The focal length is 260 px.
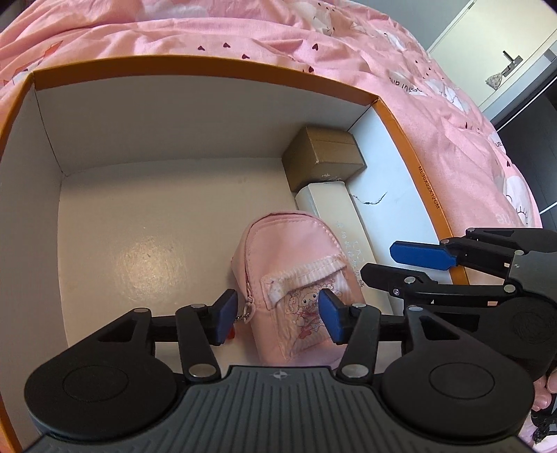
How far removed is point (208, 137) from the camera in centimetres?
21.4

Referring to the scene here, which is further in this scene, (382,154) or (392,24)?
(392,24)

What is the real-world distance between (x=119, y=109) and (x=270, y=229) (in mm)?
145

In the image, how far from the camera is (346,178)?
0.266 m

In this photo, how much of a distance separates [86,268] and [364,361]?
0.658 feet

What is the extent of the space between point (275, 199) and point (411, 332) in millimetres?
201

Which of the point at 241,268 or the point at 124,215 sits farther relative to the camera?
the point at 124,215

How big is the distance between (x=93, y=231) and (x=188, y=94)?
0.132m

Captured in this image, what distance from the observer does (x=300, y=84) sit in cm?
18.6

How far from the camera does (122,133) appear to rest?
0.170m

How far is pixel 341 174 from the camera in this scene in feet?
0.834

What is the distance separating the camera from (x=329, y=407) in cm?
4.6

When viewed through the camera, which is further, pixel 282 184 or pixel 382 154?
pixel 282 184

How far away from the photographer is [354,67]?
0.362m

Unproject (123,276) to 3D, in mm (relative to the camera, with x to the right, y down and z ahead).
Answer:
(-121, 34, 174)

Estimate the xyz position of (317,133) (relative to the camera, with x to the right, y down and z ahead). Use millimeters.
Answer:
(36, -95, 237)

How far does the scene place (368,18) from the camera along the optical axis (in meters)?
0.786
